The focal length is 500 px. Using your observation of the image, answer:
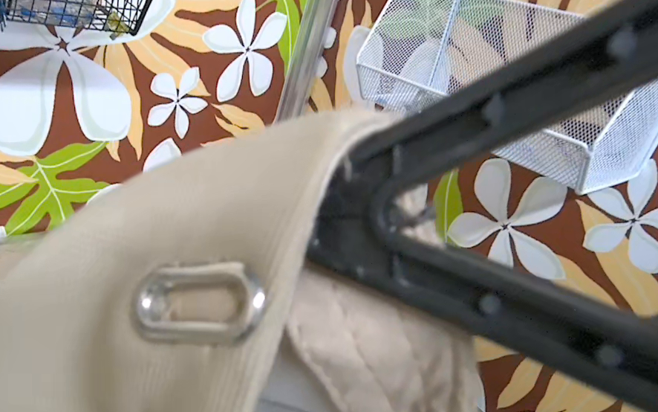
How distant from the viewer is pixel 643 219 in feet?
1.842

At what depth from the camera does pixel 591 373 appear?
0.068 m

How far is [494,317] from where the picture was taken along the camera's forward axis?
0.074 metres

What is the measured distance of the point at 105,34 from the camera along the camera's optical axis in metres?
0.599

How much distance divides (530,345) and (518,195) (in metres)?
0.601

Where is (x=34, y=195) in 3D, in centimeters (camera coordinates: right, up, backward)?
(-39.0, 1.5, -61.2)

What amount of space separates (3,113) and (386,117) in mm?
611

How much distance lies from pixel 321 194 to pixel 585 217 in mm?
586

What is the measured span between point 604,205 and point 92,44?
59.3cm

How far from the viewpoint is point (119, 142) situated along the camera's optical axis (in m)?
0.675

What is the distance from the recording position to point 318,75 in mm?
848

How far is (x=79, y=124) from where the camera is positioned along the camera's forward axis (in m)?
0.620

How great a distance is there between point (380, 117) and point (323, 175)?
0.014 meters

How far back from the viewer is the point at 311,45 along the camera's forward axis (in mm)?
826

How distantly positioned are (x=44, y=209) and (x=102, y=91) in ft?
0.553

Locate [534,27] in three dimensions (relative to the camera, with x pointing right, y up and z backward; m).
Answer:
(0.210, 0.171, -0.618)

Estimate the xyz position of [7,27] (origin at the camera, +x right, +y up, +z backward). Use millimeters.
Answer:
(-348, 180, -517)

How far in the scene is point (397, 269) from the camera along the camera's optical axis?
7.9 cm
